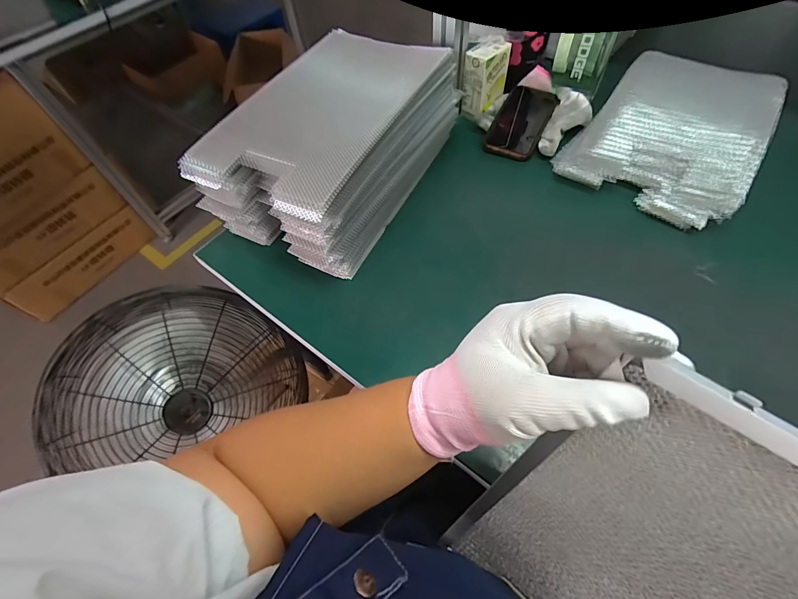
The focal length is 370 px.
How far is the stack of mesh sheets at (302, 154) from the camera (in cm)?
56.3
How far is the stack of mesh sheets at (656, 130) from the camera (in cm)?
55.7
